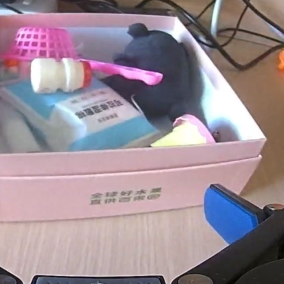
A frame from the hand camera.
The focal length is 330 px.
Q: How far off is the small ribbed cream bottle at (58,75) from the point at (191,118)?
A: 102 millimeters.
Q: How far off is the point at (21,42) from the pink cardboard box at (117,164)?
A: 155 millimeters.
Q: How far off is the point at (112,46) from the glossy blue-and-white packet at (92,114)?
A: 137 millimeters.
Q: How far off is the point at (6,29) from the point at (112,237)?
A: 224 millimeters.
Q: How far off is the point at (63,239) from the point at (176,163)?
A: 91 millimeters.
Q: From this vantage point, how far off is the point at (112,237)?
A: 224 millimeters.
